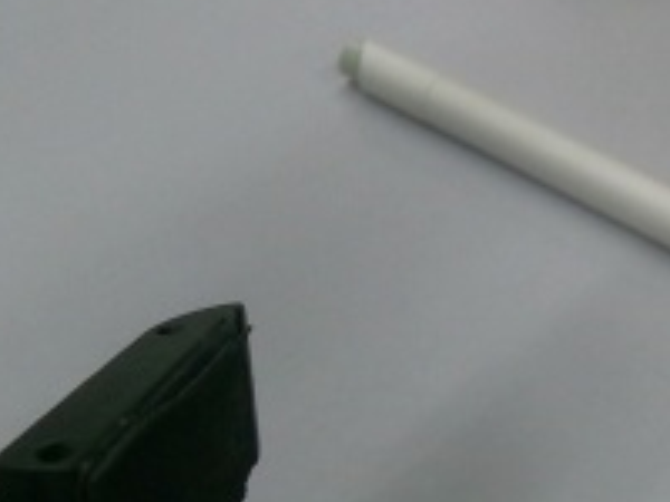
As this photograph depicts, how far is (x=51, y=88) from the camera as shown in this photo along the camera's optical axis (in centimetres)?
21.9

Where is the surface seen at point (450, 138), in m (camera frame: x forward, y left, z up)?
(0.190, -0.031, 0.029)

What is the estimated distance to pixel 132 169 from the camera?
0.199 m

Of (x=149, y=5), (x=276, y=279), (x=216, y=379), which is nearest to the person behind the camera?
(x=216, y=379)

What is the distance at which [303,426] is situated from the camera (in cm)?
15.5

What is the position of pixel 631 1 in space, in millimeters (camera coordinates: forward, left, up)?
(207, -88, 75)

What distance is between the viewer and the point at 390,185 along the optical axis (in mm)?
184

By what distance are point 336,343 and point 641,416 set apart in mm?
68

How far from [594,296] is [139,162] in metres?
0.120

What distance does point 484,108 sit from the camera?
0.180 m

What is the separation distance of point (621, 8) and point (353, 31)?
0.259 feet

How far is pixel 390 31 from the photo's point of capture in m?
0.213

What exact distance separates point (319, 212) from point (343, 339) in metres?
0.035

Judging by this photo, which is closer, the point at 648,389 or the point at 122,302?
the point at 648,389

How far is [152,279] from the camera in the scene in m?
0.181

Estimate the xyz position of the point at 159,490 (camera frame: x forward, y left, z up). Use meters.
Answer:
(0.068, 0.016, -0.022)

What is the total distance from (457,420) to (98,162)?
115mm

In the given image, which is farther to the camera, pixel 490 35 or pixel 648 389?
pixel 490 35

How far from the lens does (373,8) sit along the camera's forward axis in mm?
219

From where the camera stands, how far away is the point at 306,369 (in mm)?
162

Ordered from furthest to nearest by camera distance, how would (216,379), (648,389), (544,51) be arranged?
1. (544,51)
2. (648,389)
3. (216,379)

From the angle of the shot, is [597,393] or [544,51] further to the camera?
[544,51]

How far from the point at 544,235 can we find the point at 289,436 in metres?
0.075
